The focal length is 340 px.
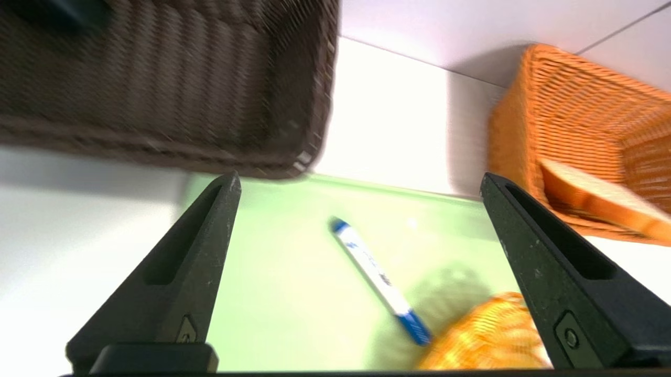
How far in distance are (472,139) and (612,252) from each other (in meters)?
0.27

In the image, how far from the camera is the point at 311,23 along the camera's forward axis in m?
0.28

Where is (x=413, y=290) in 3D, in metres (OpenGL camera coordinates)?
(0.081, -0.103, -0.349)

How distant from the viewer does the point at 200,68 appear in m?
0.32

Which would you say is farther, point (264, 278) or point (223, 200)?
point (264, 278)

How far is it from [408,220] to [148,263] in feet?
1.02

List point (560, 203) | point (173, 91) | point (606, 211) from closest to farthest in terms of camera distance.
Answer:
point (173, 91) < point (606, 211) < point (560, 203)

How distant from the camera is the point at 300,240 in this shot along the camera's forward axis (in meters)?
0.32

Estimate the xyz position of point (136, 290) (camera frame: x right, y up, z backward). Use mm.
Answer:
(-42, -21, -71)

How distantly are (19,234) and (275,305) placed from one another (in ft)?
0.67

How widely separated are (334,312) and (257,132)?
187mm

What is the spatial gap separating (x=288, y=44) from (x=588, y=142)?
0.45 meters

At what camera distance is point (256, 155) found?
230mm

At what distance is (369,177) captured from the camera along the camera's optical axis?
358 mm

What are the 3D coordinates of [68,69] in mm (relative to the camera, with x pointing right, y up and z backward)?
(-223, 101, -280)

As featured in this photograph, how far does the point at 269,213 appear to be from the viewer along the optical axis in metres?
0.32

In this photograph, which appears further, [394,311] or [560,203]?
[560,203]

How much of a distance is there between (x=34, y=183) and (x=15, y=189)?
0.01m

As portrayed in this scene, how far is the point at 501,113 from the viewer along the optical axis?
396 millimetres

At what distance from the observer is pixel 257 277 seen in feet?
0.99

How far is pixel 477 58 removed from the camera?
40.3 centimetres

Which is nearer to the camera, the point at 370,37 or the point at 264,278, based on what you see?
the point at 264,278

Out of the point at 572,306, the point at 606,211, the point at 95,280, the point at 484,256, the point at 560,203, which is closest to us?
the point at 572,306
